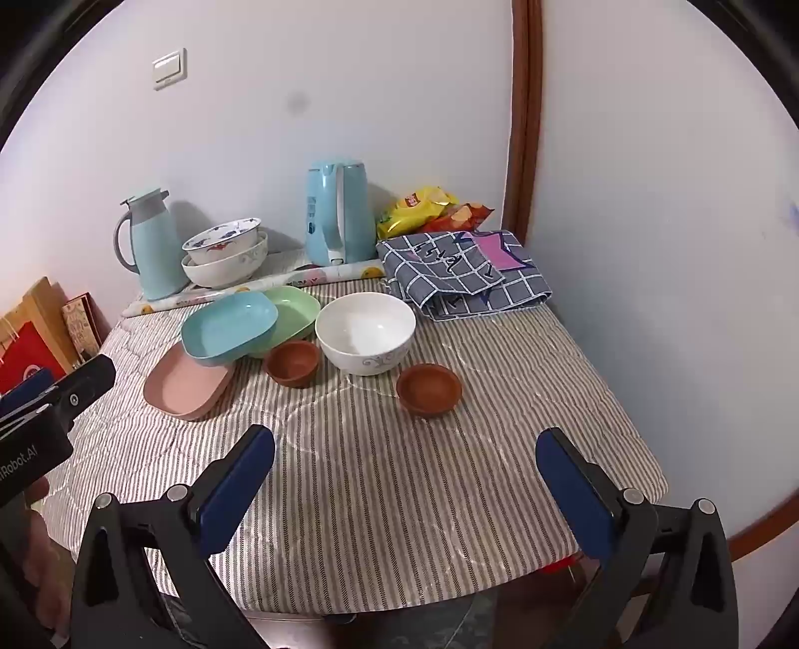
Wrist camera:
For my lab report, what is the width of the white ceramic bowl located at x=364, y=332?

Roughly 0.117 meters.

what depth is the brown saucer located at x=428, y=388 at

Approximately 0.355 meters.

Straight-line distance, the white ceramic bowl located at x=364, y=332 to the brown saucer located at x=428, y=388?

I'd say 0.121 meters.

